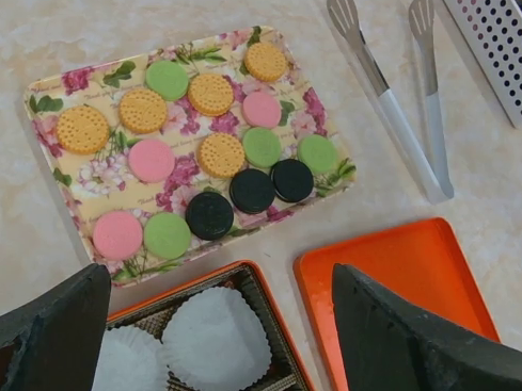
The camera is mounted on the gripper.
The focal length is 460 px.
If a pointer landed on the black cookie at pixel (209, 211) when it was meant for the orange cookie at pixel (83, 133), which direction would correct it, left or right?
left
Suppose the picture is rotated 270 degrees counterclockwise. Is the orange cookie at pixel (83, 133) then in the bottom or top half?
top
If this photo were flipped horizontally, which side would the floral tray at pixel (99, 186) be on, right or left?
right
